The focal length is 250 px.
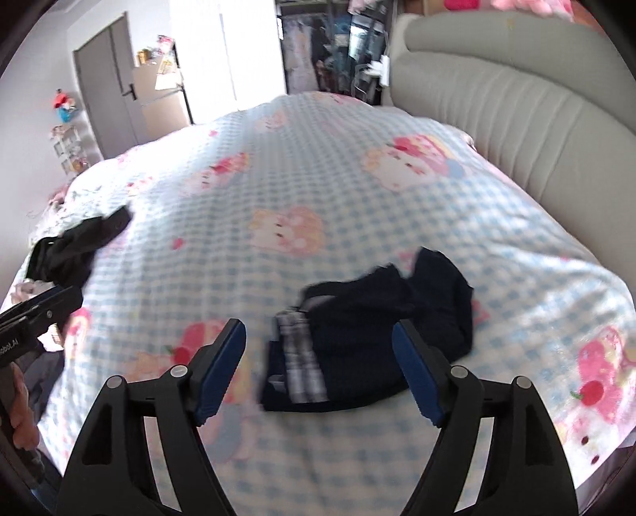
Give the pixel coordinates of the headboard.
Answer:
(516, 119)

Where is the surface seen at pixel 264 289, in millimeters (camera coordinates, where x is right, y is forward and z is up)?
(-76, 358, -46)

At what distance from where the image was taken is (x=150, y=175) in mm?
728

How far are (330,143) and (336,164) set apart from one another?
11.9 centimetres

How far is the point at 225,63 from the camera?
4.323 ft

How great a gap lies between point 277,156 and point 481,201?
1.764 ft

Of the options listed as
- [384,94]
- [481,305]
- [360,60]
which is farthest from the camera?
[360,60]

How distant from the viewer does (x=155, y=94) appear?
1406 mm

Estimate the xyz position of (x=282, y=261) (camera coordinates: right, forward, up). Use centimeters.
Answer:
(-5.3, 39.5, -0.4)

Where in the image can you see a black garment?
(76, 249)

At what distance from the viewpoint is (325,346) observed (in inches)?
10.29

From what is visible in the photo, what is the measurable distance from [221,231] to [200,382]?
44.1cm

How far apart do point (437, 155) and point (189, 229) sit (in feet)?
1.876

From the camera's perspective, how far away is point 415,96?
0.767 m

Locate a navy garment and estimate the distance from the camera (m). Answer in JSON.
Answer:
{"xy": [377, 337], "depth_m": 0.238}

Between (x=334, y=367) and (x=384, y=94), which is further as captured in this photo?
(x=384, y=94)

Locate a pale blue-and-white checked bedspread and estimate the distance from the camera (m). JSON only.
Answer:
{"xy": [358, 198], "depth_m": 0.449}

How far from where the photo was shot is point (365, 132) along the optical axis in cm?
58.1

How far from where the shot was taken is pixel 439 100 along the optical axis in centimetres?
62.1

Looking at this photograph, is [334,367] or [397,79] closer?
[334,367]

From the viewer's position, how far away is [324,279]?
0.359 meters
